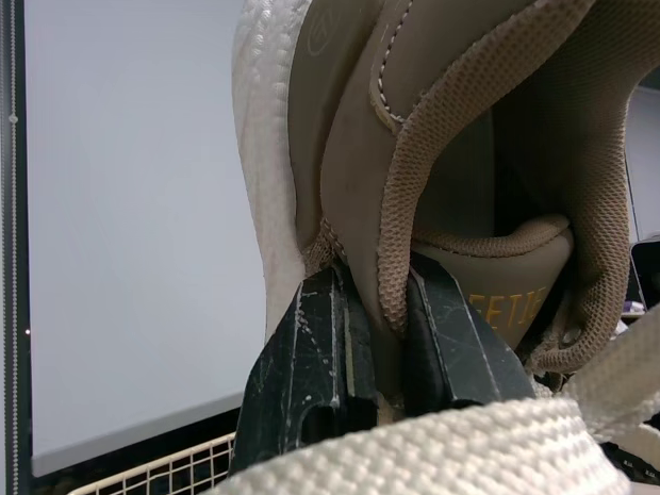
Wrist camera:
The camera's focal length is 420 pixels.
is the camera less than 5 in away from the point at (413, 105)
Reply YES or NO.
=> YES
Tell me how far it is between the point at (464, 326) and the point at (440, 296). Give it in inches.
=> 0.3
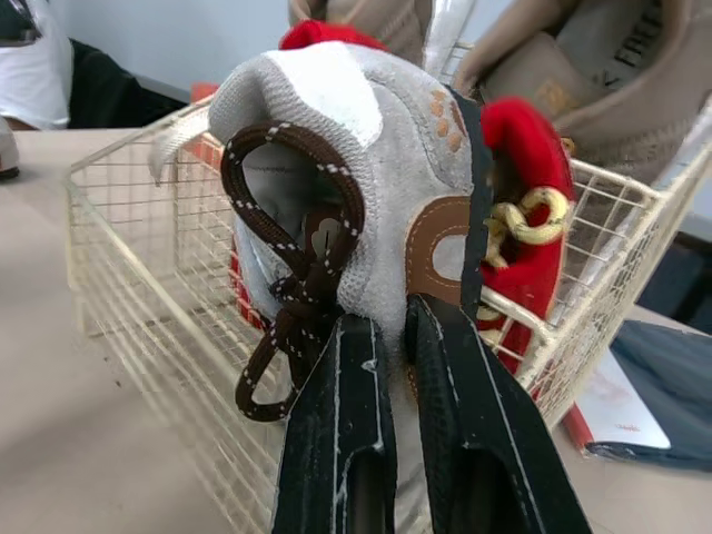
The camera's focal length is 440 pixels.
is the camera less than 2 in away from the small grey shoe near (333, 132)
Reply YES or NO.
=> NO
Tell me how far it is between the point at (304, 320) and the small grey shoe near (333, 132). Give it in inches.
=> 1.5
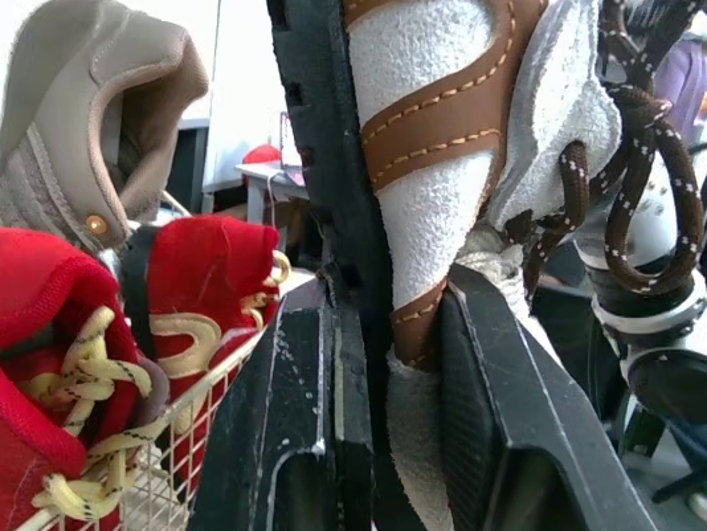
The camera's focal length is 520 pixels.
is the camera less than 6 in away from the point at (411, 65)
Reply YES or NO.
=> YES
Tell me how far it is between the point at (634, 317) and the tan shoe near (94, 109). Give it in inches.
=> 12.0
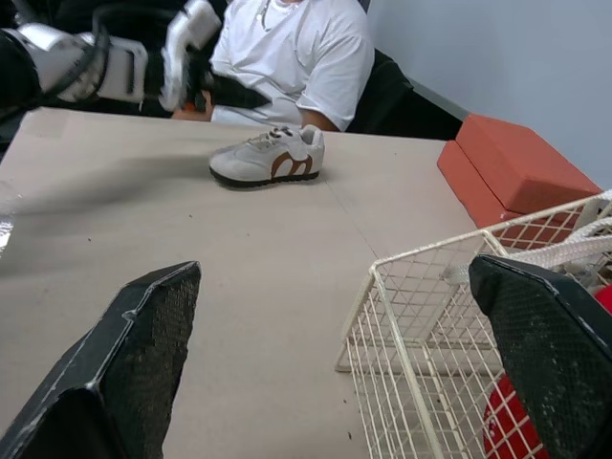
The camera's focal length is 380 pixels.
is the camera less than 17 in away from the person near (295, 49)
Reply YES or NO.
=> NO
Tell me how far it is between the point at (152, 215) and the person near (295, 49). Give it in inches.
=> 24.1
